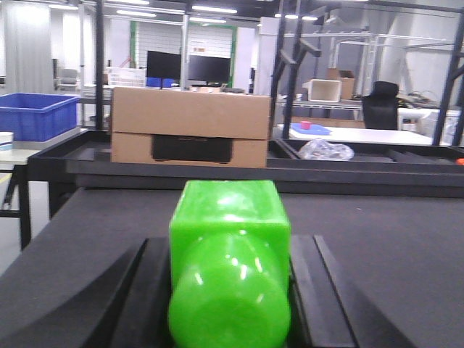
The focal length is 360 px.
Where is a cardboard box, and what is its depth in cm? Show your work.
Pixel: (190, 133)
Opposite edges: (111, 124), (268, 130)
Apparent size = sqrt((268 - 111)^2 + (130 - 124)^2) = 157 px
Real size: about 43.4 cm
Depth = focal length * real size / apparent size = 360 * 43.4 / 157 = 99.5 cm
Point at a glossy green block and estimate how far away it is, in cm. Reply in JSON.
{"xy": [228, 291], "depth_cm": 8.0}
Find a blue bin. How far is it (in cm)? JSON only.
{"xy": [36, 117], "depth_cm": 143.5}
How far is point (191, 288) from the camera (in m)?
0.082
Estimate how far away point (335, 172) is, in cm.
105.8
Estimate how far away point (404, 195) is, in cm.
110.6
